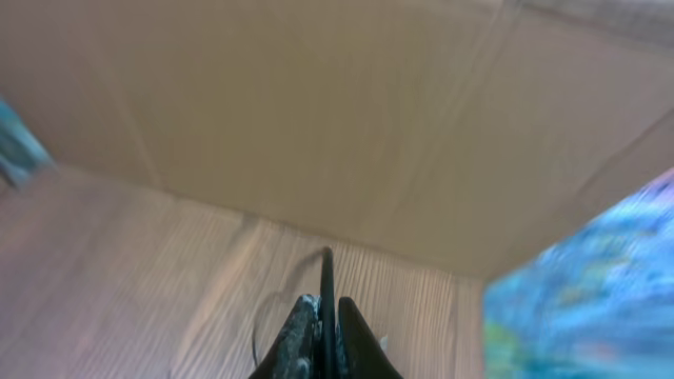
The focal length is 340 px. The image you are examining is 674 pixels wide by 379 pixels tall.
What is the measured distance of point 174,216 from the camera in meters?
0.576

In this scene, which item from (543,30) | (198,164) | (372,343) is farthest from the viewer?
(198,164)

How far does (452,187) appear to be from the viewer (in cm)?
41.0

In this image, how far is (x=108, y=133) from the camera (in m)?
0.499

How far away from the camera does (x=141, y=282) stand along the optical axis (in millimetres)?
506

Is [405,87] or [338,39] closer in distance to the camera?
[338,39]

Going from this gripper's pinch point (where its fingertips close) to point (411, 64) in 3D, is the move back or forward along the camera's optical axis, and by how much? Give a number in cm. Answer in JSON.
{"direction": "forward", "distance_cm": 19.9}

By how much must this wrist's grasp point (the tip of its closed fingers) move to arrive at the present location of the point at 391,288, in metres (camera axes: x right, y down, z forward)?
(0.091, 0.127, 0.451)

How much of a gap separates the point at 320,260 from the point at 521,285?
359 mm

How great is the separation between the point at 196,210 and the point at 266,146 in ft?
0.764

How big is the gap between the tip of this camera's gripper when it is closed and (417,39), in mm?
246

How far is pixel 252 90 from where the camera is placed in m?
0.364

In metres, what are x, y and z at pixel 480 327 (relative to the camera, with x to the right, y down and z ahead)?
(0.227, 0.217, 0.526)

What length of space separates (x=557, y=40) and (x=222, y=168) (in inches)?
16.51

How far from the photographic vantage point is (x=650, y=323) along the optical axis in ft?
1.921

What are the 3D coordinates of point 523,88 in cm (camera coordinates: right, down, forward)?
(16.0, -8.3, 28.6)

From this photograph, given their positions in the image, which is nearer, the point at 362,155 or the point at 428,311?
the point at 362,155

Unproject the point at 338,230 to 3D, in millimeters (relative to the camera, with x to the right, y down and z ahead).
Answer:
(7, 68, 553)

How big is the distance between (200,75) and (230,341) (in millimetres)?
352

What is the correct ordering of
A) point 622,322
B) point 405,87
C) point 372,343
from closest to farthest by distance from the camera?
point 372,343
point 405,87
point 622,322

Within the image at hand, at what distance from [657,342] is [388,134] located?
620mm

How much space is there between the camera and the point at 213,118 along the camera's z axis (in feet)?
1.377

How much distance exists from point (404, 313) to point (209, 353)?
0.288 meters

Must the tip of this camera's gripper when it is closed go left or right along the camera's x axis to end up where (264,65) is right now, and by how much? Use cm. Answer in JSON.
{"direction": "left", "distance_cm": 6.8}

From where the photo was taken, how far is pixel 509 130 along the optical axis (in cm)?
32.6

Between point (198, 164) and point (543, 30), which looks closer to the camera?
point (543, 30)

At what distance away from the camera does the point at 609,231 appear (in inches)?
17.42
